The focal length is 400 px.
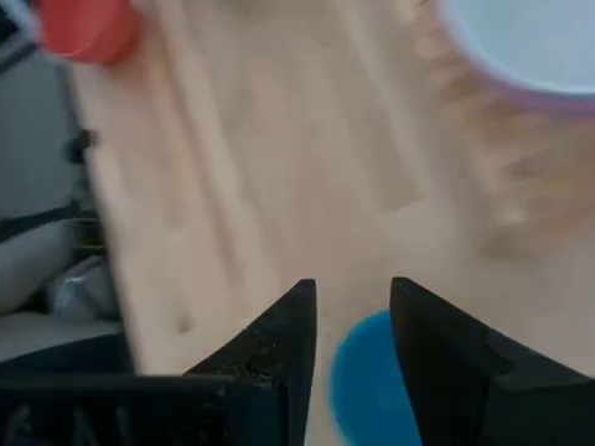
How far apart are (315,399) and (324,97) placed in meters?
0.352

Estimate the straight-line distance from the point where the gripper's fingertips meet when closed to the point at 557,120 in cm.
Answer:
21.0

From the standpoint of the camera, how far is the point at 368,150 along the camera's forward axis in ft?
1.493

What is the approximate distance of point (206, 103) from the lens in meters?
0.548

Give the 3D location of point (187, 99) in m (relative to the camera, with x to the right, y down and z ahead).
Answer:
(-0.152, -0.172, 0.561)

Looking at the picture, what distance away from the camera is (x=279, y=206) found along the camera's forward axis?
48.9cm

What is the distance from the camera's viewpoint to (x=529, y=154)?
0.241 m

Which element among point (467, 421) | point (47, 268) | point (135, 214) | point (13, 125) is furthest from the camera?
point (13, 125)

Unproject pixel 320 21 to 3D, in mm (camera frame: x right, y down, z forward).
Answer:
(29, -252, 499)

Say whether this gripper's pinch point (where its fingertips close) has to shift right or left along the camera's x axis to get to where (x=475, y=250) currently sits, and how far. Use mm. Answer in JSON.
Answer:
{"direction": "right", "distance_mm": 167}

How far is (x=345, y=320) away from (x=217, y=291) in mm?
168

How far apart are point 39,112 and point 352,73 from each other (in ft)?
6.648

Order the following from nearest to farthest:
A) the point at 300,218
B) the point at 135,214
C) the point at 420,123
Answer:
the point at 420,123, the point at 300,218, the point at 135,214

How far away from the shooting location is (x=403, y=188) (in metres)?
0.435

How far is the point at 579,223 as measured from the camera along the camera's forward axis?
367mm

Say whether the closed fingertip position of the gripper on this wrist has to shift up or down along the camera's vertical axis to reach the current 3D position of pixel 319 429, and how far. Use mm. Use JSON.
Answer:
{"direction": "down", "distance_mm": 209}

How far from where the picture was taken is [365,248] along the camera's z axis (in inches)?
17.43

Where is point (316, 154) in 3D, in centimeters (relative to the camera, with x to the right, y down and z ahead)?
(2.3, -8.2, 47.8)

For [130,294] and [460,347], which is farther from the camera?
[130,294]

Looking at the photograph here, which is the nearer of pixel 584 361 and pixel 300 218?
pixel 584 361

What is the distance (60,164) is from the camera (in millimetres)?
1860

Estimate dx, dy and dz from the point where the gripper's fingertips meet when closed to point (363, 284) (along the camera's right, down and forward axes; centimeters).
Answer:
(5.9, 4.9, 33.0)

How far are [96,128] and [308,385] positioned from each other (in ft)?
2.104

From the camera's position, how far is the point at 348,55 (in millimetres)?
479

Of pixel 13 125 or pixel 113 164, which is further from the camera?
pixel 13 125

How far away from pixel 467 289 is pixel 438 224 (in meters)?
0.072

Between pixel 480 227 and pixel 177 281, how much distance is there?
1.232 feet
